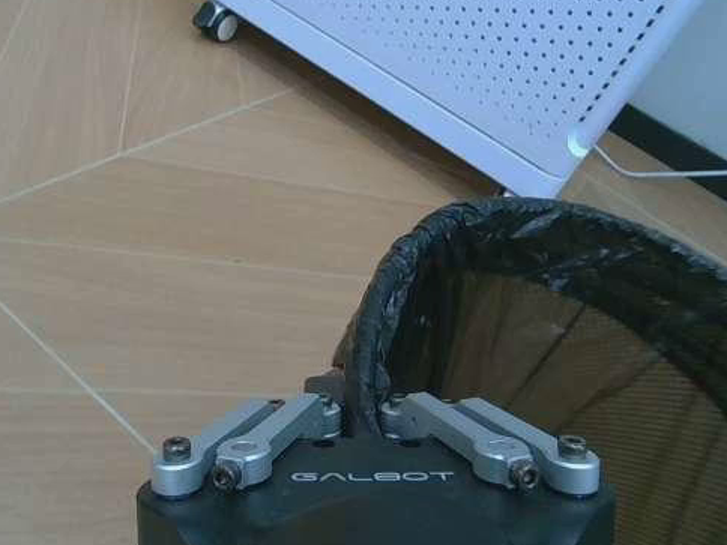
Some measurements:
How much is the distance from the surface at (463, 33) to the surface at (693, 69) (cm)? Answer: 58.0 centimeters
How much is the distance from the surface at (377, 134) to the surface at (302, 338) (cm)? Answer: 38.0 centimeters
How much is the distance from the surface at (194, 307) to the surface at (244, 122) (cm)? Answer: 29.9 centimeters
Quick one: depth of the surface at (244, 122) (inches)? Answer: 27.8 inches
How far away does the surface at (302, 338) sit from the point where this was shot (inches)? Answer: 20.3 inches
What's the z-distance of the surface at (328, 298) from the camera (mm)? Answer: 559 millimeters
